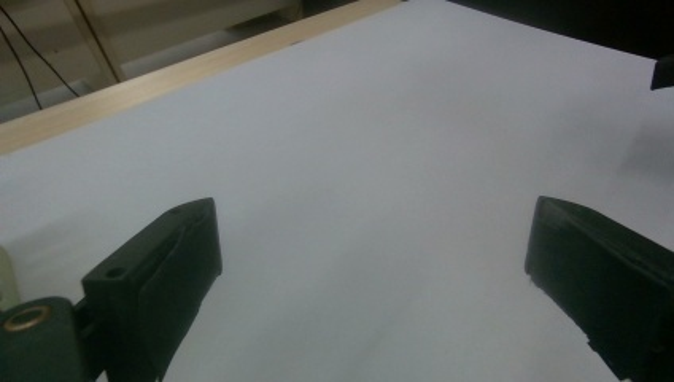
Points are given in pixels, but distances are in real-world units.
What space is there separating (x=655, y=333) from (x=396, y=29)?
49.3cm

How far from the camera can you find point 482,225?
0.812 ft

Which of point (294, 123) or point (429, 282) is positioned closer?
point (429, 282)

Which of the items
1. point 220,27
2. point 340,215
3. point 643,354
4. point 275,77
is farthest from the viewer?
point 220,27

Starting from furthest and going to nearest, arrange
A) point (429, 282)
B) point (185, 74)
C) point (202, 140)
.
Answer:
point (185, 74), point (202, 140), point (429, 282)

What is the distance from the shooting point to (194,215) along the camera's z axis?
8.2 cm

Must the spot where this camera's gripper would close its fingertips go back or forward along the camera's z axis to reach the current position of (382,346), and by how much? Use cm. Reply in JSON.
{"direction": "forward", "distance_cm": 7.6}

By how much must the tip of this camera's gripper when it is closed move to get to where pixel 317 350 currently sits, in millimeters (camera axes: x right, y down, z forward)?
(-21, 80, 74)

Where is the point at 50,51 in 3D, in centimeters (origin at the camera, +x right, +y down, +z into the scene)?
(-92.5, -44.8, 110.2)

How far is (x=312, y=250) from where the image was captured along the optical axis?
9.14 inches

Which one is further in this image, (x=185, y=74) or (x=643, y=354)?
(x=185, y=74)

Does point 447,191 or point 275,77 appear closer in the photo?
point 447,191

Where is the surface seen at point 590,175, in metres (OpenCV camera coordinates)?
(0.209, -0.013, 0.283)

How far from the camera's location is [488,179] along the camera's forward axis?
28.1 cm

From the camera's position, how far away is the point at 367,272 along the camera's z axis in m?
0.221

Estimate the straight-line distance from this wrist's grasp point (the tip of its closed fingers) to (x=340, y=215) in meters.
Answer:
0.140

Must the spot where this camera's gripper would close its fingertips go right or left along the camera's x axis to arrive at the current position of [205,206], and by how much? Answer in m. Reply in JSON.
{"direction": "left", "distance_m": 0.043}

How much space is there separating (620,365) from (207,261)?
91mm

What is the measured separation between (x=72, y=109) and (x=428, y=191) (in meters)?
0.394

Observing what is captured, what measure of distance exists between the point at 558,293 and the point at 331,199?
0.627ft

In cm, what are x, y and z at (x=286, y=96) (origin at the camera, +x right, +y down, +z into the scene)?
(-5.3, -10.0, 36.3)

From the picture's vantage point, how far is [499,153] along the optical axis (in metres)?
0.303

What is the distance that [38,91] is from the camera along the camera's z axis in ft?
3.670

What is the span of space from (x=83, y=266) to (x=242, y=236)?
0.339 feet

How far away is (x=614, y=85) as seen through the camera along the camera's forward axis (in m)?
0.381

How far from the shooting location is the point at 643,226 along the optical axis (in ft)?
0.810

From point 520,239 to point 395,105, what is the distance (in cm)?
17.9
